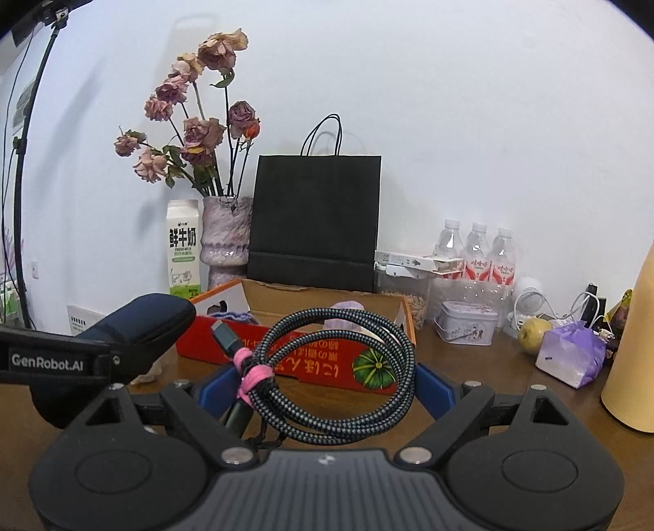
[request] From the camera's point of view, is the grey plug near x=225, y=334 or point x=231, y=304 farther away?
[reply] Point x=231, y=304
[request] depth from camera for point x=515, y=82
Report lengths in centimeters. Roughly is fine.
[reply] 48 cm
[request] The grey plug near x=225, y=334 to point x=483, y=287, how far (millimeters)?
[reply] 572 mm
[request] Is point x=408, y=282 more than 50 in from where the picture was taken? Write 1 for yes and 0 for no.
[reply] 0
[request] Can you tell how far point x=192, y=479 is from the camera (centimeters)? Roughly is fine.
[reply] 5 cm
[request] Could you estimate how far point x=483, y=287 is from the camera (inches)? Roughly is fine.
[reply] 23 in
